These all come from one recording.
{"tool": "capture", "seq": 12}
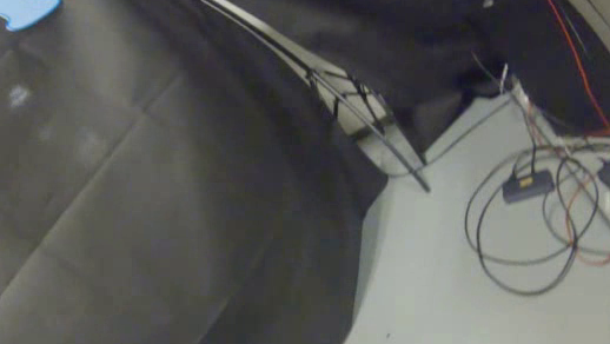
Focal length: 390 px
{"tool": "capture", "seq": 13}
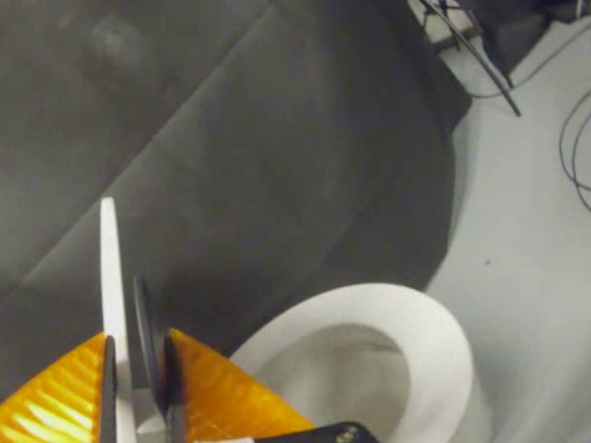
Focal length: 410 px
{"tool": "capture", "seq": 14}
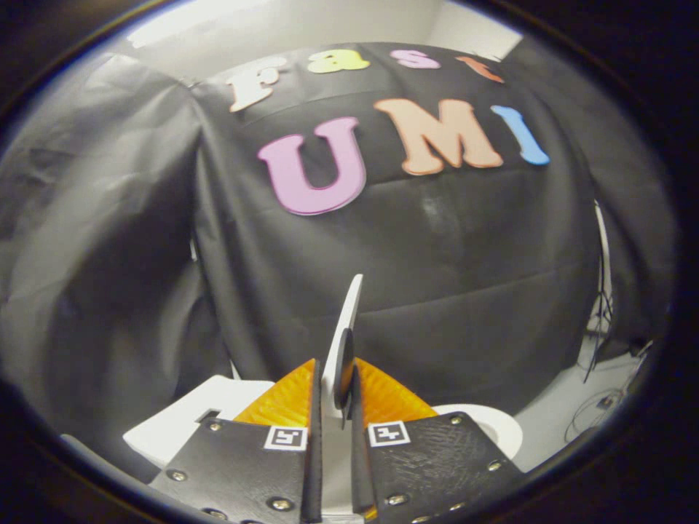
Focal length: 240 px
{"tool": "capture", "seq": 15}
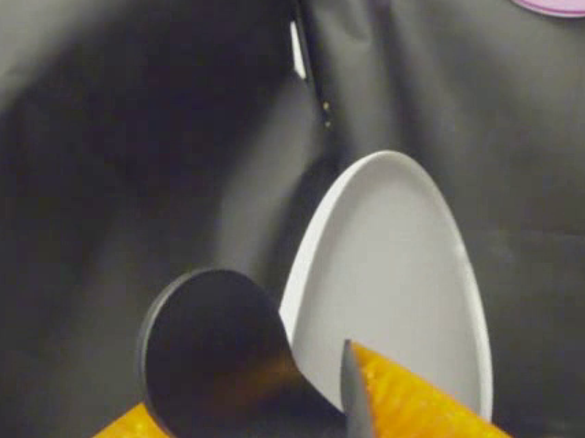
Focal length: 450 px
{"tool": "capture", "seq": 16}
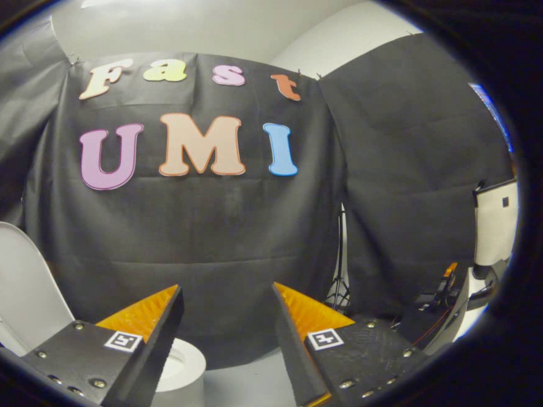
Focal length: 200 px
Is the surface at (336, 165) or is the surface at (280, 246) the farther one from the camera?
the surface at (336, 165)
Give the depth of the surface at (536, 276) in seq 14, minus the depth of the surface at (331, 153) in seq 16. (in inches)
-19.4 in
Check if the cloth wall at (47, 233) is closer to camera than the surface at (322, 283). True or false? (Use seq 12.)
true
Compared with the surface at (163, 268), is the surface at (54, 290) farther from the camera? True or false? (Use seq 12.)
false
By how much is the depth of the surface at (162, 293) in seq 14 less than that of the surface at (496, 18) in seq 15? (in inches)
3.8 in
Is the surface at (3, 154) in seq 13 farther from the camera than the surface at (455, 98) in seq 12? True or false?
false
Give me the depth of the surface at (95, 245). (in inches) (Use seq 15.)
12.3 in
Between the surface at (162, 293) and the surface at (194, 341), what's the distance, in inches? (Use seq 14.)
5.8 in
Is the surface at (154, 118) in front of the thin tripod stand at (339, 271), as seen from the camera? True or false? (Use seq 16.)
true
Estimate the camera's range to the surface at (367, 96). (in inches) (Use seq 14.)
24.0 in
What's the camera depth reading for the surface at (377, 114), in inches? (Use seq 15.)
20.7 in
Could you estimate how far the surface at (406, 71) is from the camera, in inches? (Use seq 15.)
22.5 in
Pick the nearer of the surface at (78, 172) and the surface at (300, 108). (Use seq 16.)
the surface at (78, 172)
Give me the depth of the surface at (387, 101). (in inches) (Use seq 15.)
20.7 in
